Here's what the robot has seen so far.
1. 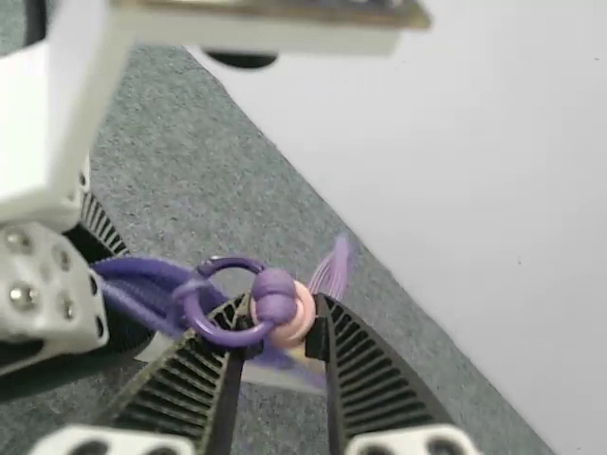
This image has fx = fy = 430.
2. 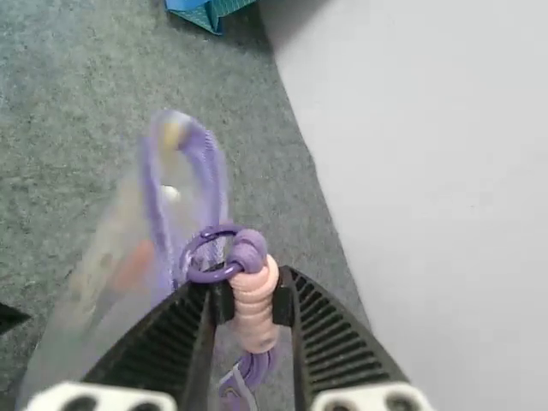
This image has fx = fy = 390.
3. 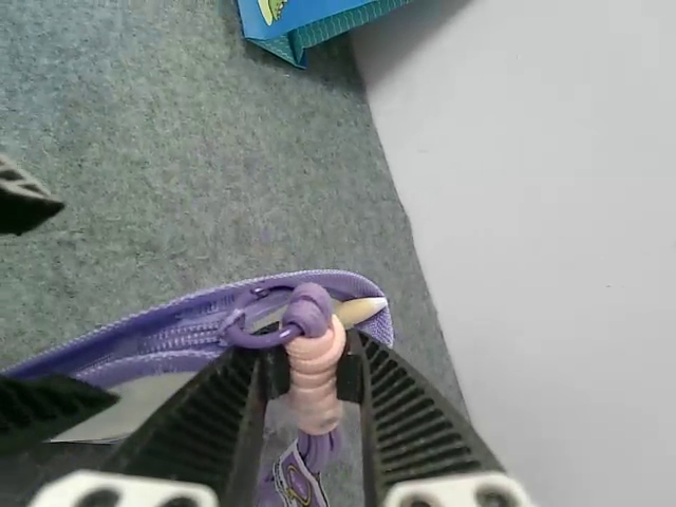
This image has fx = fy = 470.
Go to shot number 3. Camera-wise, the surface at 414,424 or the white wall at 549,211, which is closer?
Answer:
the surface at 414,424
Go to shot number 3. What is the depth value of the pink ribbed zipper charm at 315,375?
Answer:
11.0 centimetres
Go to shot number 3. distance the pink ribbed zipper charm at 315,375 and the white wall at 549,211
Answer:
36.9 centimetres
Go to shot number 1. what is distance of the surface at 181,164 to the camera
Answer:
40.6 centimetres
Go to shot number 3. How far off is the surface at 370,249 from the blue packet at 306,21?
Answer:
22.9 centimetres
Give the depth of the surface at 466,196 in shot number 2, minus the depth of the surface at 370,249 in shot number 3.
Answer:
-9.9 centimetres
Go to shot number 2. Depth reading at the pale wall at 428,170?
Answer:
41.9 centimetres
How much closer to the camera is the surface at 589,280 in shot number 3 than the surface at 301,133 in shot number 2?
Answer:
14.5 centimetres
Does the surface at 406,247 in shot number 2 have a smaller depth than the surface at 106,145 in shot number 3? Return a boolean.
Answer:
false
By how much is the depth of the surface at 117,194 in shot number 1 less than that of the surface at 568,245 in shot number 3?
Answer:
5.8 centimetres
